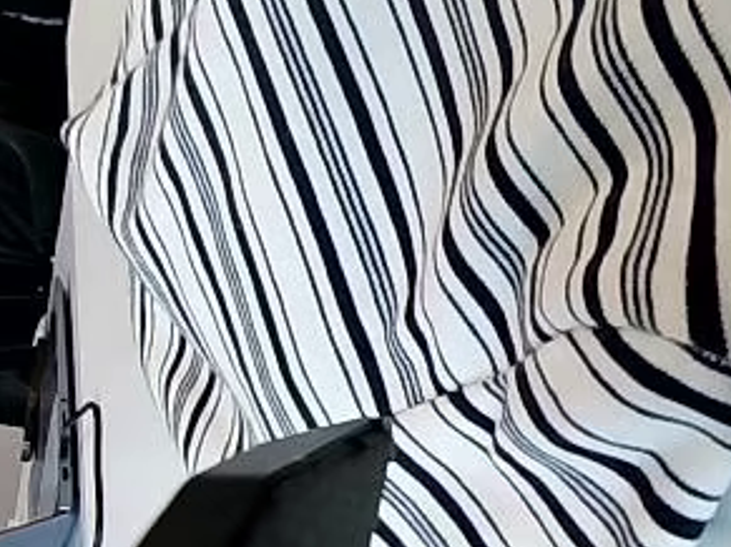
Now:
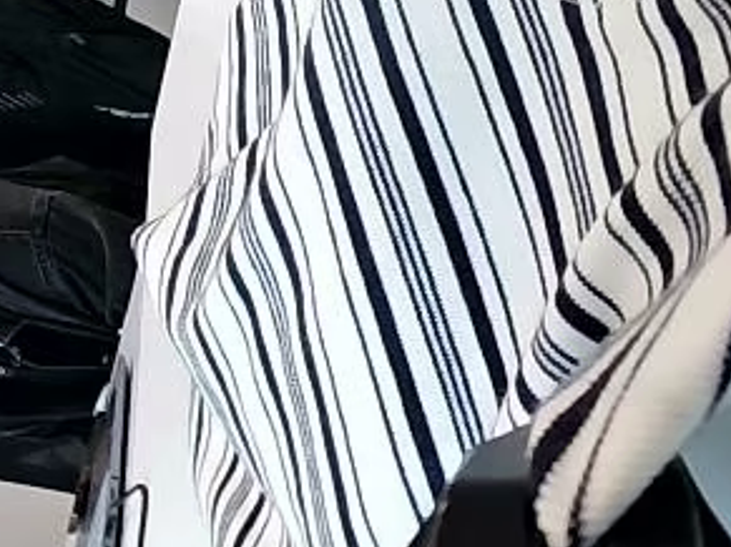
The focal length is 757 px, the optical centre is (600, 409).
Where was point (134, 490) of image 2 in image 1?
[85, 409]
